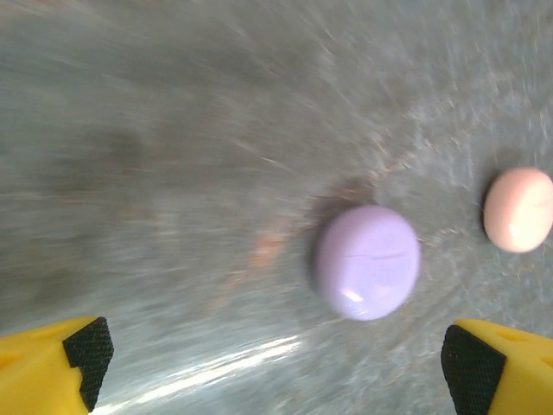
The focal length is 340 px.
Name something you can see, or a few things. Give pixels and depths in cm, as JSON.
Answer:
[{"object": "tabletop", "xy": [174, 130], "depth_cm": 11.4}, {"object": "pink case", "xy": [518, 210], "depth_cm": 18.3}, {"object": "purple case", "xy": [367, 262], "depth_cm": 13.5}]

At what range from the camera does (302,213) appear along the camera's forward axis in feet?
0.47

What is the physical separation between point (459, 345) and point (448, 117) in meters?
0.13

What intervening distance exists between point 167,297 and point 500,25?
0.22 metres

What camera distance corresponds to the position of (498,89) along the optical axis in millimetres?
192

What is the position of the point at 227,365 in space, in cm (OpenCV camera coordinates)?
(-1.8, 6.2, 13.4)

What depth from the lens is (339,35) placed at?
0.14 metres

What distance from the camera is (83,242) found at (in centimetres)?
10.6

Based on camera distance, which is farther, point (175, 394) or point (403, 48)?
point (403, 48)

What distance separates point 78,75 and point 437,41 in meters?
0.16

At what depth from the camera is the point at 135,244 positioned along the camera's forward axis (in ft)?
0.37

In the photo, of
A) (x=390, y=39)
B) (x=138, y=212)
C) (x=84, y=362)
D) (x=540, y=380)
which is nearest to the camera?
(x=540, y=380)

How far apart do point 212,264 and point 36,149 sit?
66 millimetres

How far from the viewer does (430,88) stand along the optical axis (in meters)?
0.17

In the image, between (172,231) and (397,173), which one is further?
(397,173)

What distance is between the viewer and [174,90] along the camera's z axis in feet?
0.37

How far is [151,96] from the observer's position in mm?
110

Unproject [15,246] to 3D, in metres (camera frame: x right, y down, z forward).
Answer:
(-0.075, 0.011, 0.098)
